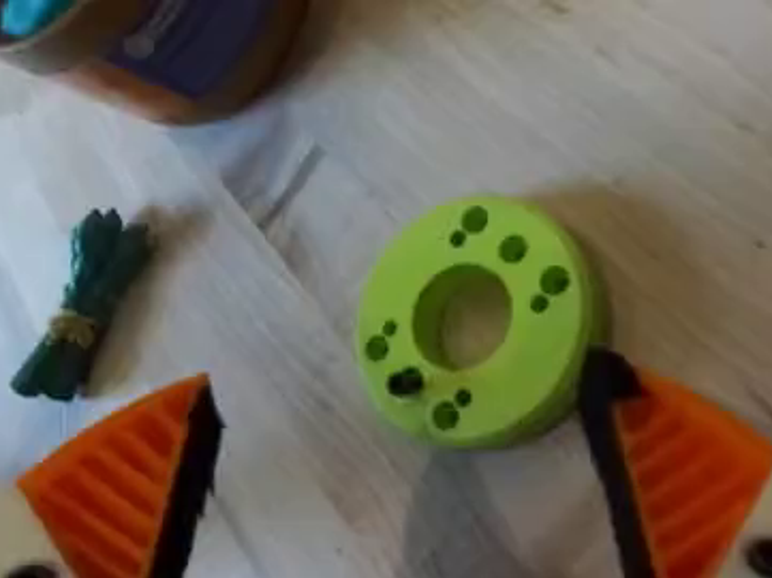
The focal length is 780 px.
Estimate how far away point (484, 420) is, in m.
0.266
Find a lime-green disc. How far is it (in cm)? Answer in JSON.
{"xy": [529, 343], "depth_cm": 26.5}
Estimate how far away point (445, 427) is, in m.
0.277
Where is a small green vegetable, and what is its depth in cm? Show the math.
Position in the image: (80, 302)
Opposite edges: (46, 396), (122, 222)
Apparent size = sqrt((122 - 46)^2 + (396 - 222)^2) = 190 px
Real size ≈ 9.6 cm
Distance = focal length * real size / apparent size = 780 * 9.6 / 190 = 39.4 cm
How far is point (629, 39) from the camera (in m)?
0.298
